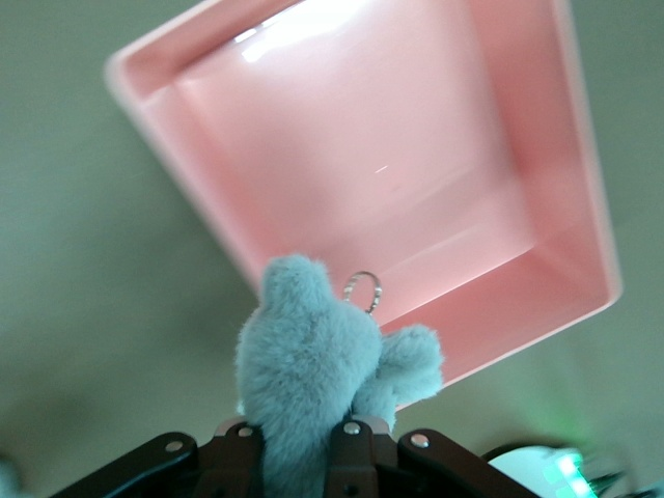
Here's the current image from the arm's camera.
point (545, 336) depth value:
0.334m.
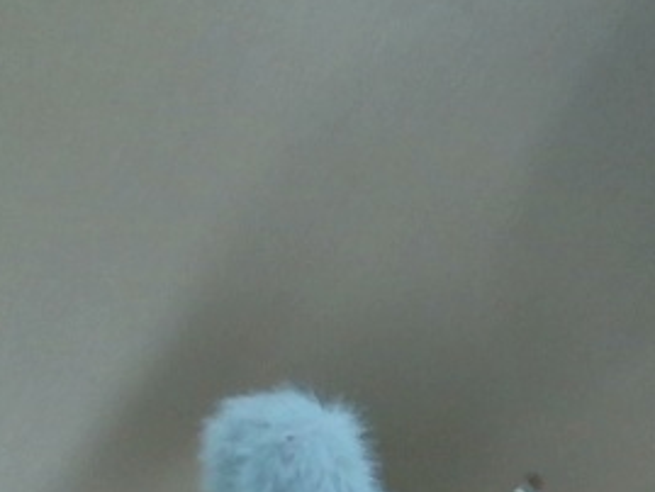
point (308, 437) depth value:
0.145m.
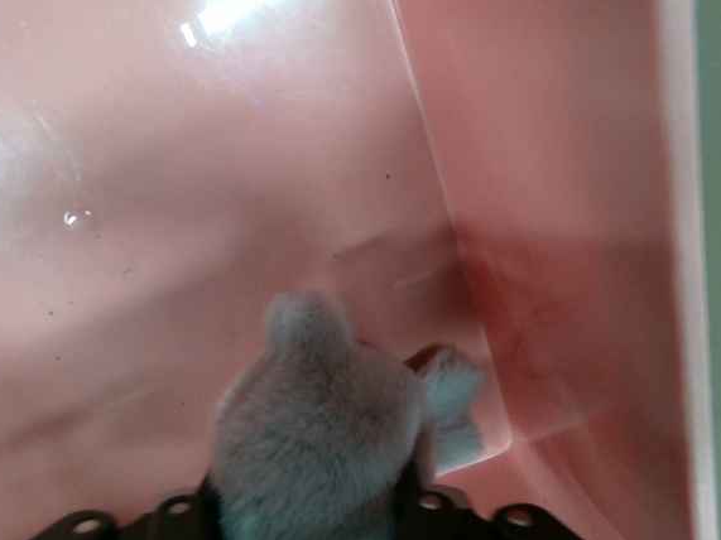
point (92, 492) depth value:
0.191m.
